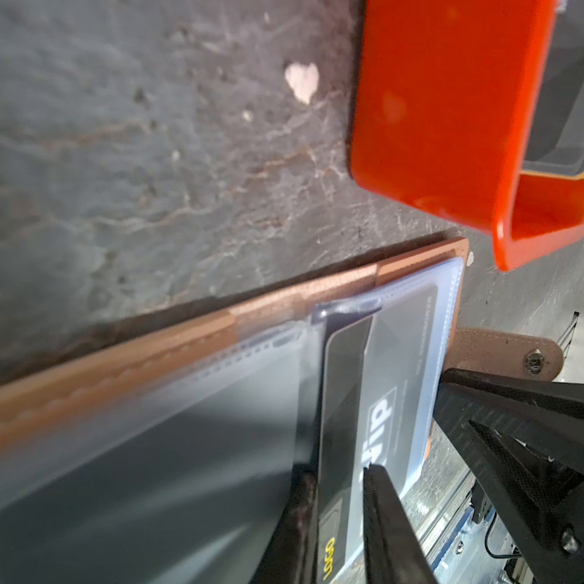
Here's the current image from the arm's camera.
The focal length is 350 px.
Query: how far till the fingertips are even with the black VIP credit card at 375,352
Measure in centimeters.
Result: Roughly 2.1 cm.
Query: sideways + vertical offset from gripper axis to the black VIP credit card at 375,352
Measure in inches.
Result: It's 0.4 in to the right and 1.2 in up.
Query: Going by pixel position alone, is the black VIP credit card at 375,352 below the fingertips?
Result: No.
